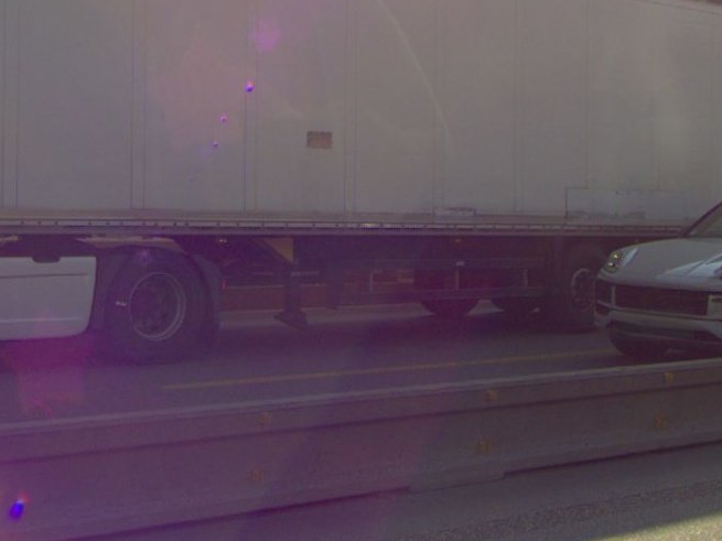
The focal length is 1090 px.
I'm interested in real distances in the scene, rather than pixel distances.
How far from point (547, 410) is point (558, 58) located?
7.11 meters

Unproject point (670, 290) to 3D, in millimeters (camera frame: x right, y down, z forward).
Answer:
(2739, 155, 10466)

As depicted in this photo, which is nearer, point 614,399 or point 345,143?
point 614,399

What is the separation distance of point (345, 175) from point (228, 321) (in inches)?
101

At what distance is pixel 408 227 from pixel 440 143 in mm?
972

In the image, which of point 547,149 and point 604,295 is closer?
point 604,295

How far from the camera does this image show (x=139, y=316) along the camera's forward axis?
32.1ft

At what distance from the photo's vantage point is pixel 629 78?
1371 cm

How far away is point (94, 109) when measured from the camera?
901cm

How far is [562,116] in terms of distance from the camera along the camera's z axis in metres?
13.0

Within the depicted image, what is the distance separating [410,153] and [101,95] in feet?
11.9

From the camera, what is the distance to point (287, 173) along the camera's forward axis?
34.2ft

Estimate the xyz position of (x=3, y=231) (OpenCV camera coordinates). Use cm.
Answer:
(-349, -35, 1027)

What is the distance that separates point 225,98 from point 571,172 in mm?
4852

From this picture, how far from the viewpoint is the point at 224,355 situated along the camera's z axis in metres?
9.87

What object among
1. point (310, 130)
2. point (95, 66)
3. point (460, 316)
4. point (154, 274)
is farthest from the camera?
point (460, 316)

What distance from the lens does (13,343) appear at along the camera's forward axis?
1003cm

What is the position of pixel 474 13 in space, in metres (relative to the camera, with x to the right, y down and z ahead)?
(1.19, -2.67, 11.93)

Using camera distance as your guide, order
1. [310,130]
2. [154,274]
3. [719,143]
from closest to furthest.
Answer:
[154,274] < [310,130] < [719,143]

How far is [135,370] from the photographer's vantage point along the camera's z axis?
8.80 m

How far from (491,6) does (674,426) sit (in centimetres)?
616

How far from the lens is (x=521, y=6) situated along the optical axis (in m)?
12.4
